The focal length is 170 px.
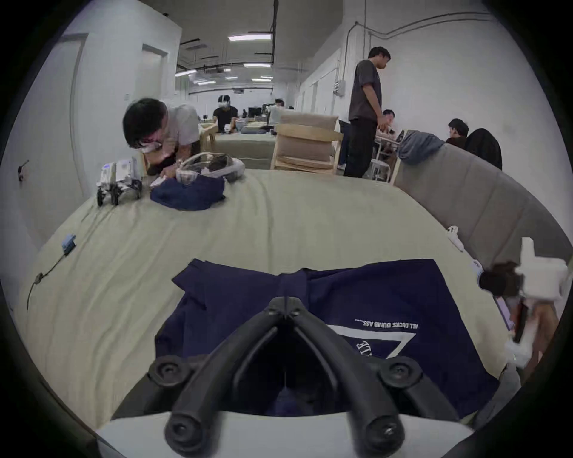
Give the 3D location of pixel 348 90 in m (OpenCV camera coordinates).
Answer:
(1.267, -2.853, 2.564)

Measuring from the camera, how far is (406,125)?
1945mm

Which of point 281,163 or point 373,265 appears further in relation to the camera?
point 281,163

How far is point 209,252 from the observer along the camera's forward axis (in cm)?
35.0

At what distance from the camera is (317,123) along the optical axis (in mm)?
989

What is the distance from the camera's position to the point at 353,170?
146.6 cm

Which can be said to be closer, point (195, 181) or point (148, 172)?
point (195, 181)

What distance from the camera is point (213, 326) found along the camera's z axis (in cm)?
20.8

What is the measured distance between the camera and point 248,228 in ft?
1.422

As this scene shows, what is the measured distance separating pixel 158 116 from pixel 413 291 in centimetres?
108.7

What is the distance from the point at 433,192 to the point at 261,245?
86.7cm

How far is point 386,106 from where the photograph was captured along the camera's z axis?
2304mm

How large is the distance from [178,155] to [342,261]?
1017mm

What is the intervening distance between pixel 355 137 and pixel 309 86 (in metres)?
6.249

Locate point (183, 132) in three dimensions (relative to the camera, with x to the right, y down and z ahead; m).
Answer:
(-0.579, -0.548, 0.736)

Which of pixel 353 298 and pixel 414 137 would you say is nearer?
pixel 353 298

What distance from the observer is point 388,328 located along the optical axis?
0.224m

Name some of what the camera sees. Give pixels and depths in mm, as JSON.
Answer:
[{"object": "shirt", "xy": [372, 297], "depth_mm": 279}]
